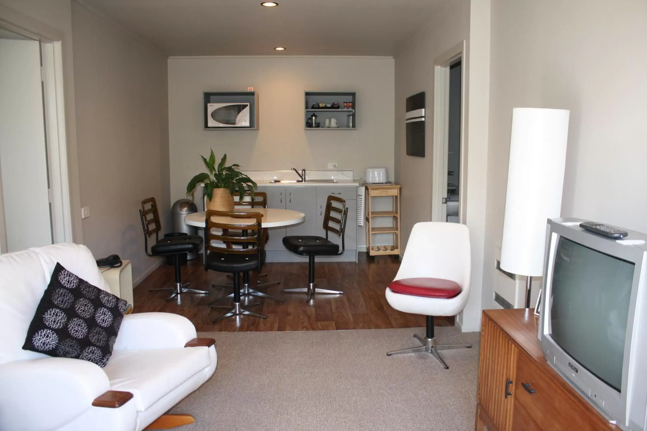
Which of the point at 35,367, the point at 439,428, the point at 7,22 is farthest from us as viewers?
the point at 7,22

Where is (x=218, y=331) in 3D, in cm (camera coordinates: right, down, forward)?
(-80, 89, 406)

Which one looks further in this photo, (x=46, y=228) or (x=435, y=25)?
(x=435, y=25)

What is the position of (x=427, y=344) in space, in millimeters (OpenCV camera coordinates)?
(699, 872, 3584)

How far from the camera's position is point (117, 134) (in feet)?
16.6

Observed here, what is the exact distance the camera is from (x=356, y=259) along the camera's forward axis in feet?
21.0

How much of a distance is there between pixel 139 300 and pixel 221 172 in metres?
1.41

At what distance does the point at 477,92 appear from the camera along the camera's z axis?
3725mm

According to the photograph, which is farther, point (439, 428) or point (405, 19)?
point (405, 19)

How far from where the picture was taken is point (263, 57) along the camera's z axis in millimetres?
6781

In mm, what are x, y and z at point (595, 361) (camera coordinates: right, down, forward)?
(824, 443, 1609)

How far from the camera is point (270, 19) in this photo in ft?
15.8

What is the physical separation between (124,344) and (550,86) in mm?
2587

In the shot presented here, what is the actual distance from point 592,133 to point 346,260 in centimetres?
427

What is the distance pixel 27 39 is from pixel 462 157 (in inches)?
125

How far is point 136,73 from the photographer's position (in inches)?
222

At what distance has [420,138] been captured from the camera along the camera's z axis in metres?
5.38

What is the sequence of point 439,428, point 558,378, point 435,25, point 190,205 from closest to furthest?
point 558,378 < point 439,428 < point 435,25 < point 190,205

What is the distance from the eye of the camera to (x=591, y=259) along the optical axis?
168 centimetres

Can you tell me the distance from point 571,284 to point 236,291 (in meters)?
3.05

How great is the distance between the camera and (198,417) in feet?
9.16

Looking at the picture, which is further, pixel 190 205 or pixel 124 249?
pixel 190 205

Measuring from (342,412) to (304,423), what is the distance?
235 millimetres
